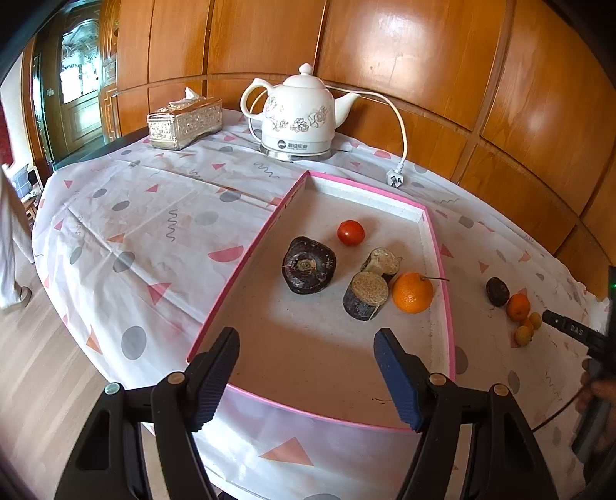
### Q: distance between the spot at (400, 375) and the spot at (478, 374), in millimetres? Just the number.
179

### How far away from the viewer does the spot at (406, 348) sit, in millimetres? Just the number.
184

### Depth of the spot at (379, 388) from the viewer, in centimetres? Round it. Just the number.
16

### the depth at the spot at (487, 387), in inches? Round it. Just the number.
6

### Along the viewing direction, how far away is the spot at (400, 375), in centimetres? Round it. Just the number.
8

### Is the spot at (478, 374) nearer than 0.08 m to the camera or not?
no

